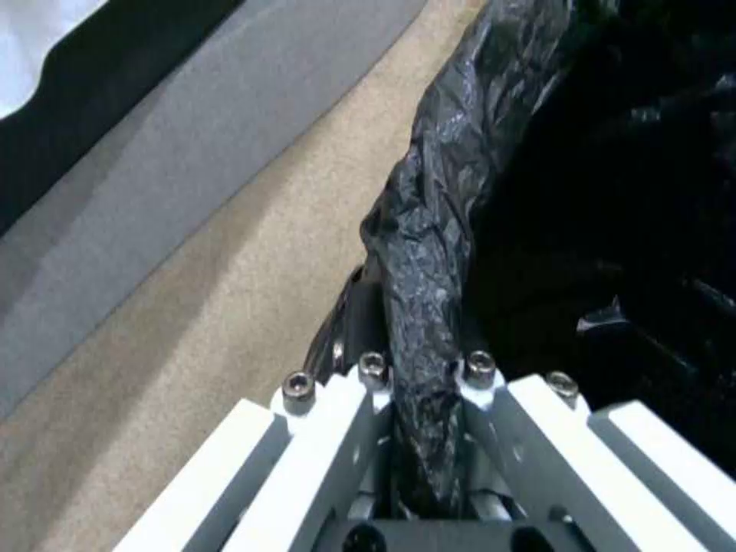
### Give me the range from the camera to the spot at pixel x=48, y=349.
0.414 m.

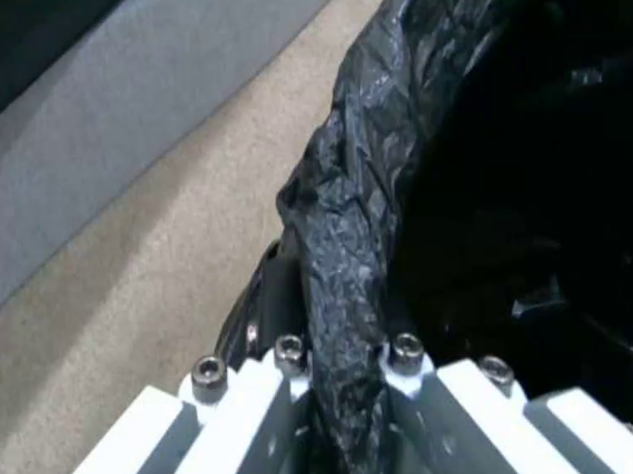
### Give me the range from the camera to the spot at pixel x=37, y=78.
0.348 m.

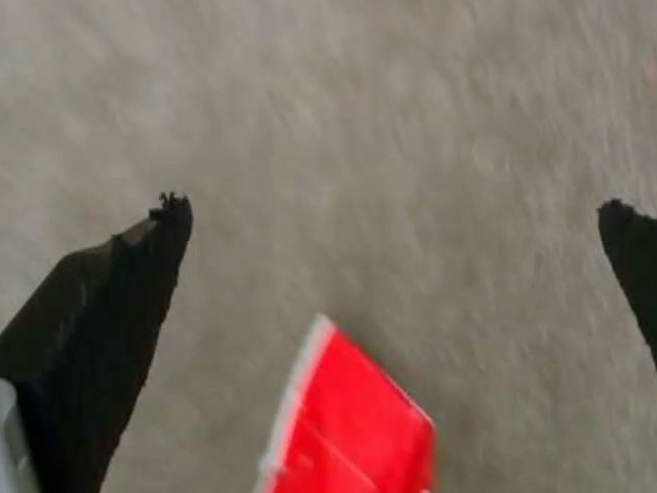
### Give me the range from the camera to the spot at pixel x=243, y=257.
0.291 m.

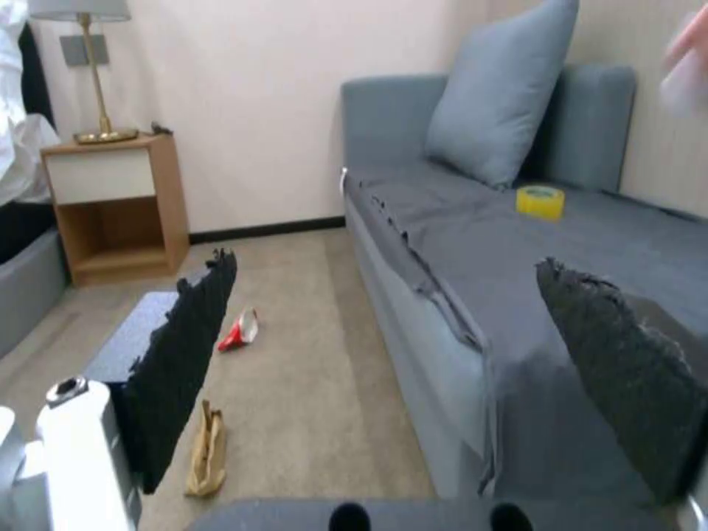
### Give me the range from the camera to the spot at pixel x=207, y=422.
0.806 m.

